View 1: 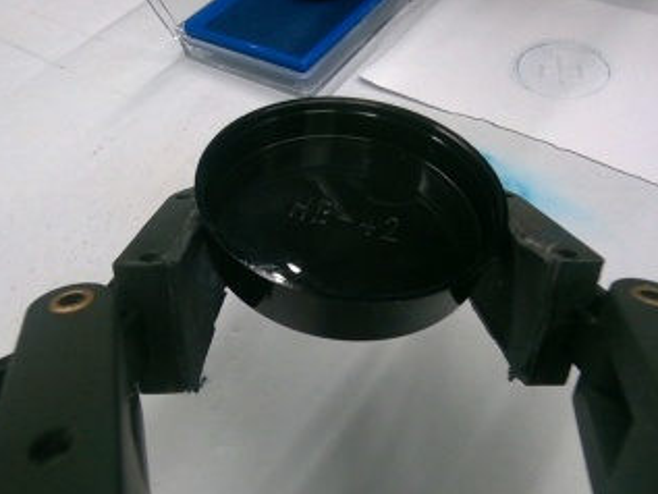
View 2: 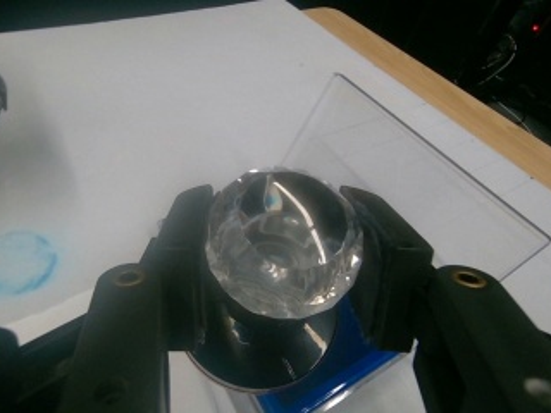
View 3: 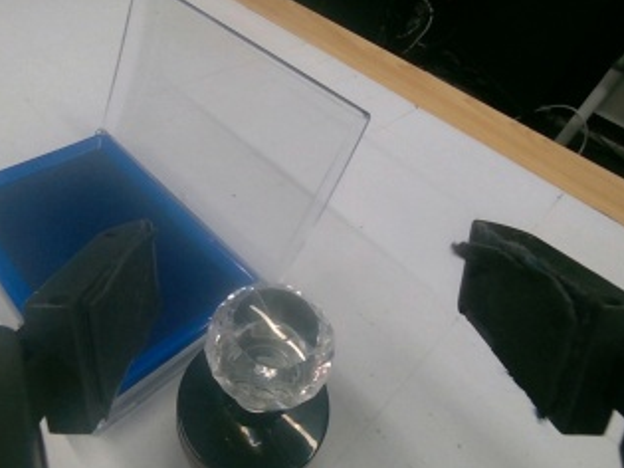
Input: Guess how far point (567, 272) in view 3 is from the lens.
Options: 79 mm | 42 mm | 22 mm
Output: 79 mm
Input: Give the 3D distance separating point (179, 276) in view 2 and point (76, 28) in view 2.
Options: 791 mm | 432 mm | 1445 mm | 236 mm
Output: 432 mm
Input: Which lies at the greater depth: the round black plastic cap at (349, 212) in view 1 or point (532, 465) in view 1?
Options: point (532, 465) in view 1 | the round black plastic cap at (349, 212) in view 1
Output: point (532, 465) in view 1
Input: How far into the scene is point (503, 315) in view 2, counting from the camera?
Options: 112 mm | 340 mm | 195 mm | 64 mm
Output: 64 mm
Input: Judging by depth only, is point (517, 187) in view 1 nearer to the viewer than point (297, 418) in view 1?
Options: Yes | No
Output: No
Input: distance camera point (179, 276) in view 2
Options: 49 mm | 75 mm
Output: 75 mm
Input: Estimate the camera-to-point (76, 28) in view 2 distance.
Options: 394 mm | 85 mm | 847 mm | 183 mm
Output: 394 mm
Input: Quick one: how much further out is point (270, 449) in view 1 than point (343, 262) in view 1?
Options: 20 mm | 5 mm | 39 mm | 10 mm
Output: 39 mm
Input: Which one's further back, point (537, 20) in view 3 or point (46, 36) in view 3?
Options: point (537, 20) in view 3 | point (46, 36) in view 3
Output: point (537, 20) in view 3
